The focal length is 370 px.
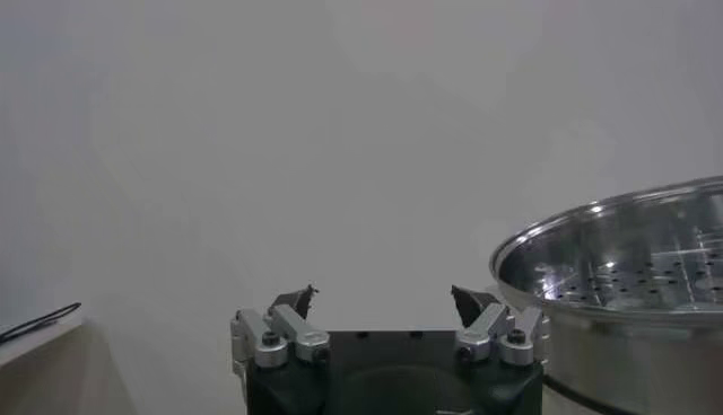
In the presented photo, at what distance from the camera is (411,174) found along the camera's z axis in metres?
0.561

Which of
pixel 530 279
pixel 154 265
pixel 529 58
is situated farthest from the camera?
pixel 154 265

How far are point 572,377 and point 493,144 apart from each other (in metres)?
0.371

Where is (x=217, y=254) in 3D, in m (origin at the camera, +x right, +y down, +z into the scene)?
(-0.234, 0.072, 0.594)

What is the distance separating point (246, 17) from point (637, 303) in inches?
23.08

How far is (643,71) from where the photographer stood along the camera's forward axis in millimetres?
527

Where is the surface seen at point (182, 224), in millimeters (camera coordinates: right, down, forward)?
(-287, 25, 587)

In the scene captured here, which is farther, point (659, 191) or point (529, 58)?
point (529, 58)

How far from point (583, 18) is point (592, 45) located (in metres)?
0.040

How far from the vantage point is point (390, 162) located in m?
0.558

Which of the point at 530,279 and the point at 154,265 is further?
the point at 154,265

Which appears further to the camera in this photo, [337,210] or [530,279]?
[337,210]

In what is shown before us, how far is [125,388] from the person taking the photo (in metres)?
0.649

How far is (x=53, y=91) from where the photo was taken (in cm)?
55.8

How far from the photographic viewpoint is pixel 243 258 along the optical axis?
594 mm

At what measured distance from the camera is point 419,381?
0.133 m

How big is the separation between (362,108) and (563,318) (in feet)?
1.312

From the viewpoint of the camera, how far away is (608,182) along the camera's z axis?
0.557 meters

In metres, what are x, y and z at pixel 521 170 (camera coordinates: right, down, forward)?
(0.237, -0.057, 0.556)

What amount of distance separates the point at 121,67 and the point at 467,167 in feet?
1.762

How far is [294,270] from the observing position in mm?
595

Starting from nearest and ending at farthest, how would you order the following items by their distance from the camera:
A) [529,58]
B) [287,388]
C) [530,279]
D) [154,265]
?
[287,388] < [530,279] < [529,58] < [154,265]

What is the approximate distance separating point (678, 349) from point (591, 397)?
70 millimetres
